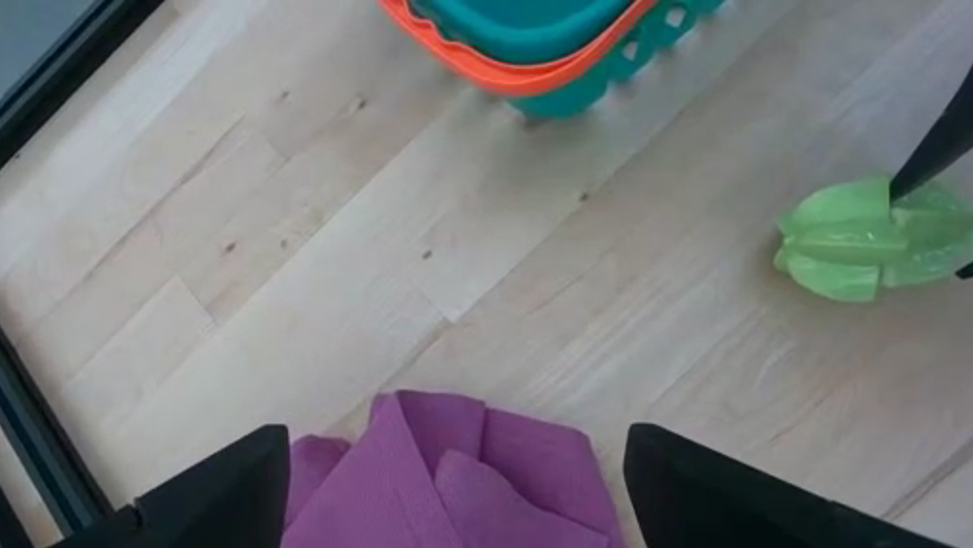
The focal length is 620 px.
Operator: How far away along the pointing direction is the purple cloth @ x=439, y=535 from the gripper fingertips? (in centimeters) No need to be exact. Digits only.
Robot: 10
Operator: Is the purple cloth higher or lower than the gripper's aim point in the wrist camera, and by what distance? (in centimeters) No need to be exact.
Robot: down: 9
